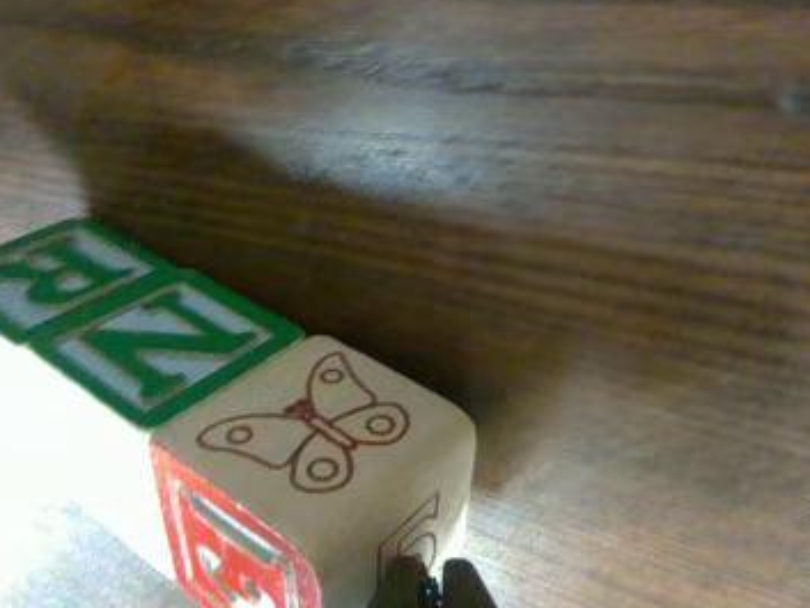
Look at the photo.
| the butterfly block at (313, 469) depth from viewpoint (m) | 0.089 |
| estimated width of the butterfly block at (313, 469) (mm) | 42 |
